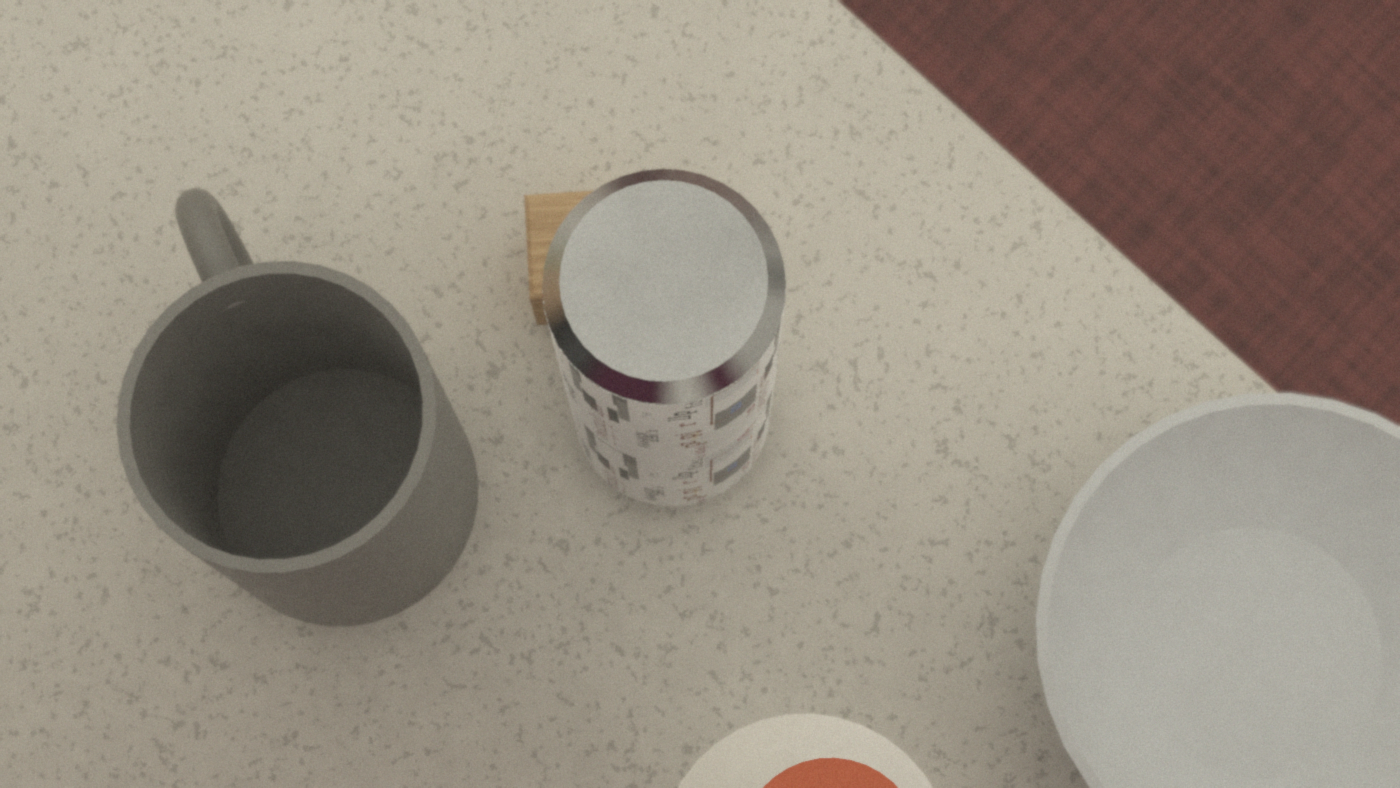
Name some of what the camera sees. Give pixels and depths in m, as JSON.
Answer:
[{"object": "mug", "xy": [295, 434], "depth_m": 0.608}]

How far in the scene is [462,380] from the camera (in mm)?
615

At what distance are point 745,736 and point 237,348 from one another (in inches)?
7.37

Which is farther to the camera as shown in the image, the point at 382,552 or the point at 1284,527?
the point at 1284,527

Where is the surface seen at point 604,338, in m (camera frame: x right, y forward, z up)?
(-0.020, 0.480, 0.012)

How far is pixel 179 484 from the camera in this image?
21.92 inches

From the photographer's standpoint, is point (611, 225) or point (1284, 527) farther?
point (1284, 527)

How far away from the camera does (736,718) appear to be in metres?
0.59

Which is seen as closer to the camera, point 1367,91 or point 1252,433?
point 1252,433

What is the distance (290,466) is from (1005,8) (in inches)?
33.58

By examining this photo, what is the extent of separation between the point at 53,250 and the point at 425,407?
167 mm

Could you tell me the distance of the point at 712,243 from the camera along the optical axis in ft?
1.59

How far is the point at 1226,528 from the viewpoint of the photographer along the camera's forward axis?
0.60 metres

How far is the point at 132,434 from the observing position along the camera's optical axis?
51.3 centimetres

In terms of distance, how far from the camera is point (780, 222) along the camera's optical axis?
625 mm

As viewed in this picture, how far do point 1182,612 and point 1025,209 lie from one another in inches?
4.71

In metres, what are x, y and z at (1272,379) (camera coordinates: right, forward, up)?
(0.335, 1.312, 0.008)

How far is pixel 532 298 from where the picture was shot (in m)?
0.59
